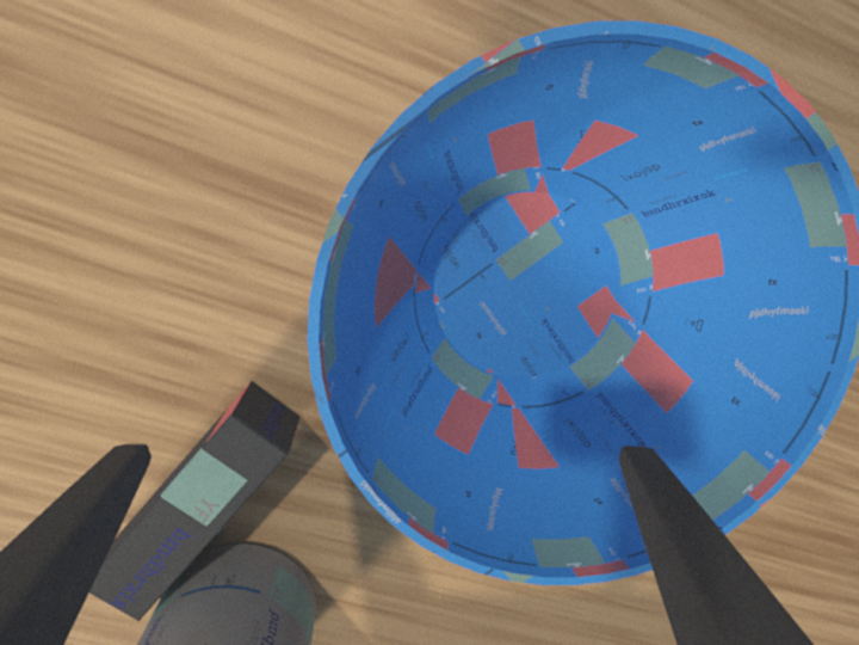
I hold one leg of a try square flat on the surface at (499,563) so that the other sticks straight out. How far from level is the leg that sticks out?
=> 10°
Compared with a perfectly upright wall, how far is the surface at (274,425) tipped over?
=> 0°
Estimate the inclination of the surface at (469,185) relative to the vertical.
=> 36°
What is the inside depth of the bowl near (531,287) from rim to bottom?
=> 82 mm
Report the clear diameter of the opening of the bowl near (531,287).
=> 169 mm
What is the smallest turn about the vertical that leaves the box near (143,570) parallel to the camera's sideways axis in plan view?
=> 48°
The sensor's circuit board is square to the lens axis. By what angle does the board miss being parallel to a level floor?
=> 16°
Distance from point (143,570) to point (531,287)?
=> 202 mm
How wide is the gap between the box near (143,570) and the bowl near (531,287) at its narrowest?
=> 46 mm
